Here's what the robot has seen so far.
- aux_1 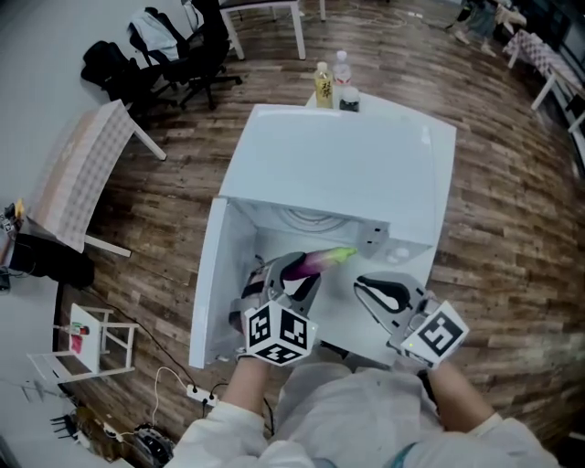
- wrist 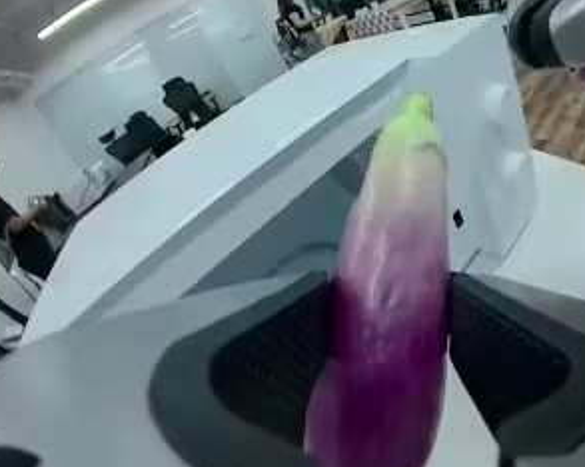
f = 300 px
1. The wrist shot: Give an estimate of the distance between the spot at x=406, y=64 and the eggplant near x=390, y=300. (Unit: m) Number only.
0.18
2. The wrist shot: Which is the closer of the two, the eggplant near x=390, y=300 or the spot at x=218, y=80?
eggplant near x=390, y=300
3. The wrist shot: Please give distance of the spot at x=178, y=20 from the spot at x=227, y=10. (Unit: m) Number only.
0.89
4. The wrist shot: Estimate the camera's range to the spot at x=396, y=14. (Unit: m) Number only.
2.44
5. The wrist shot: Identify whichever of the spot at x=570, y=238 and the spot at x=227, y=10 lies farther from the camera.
spot at x=227, y=10
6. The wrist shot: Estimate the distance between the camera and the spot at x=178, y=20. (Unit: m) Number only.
4.59
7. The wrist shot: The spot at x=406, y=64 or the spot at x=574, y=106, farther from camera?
spot at x=574, y=106
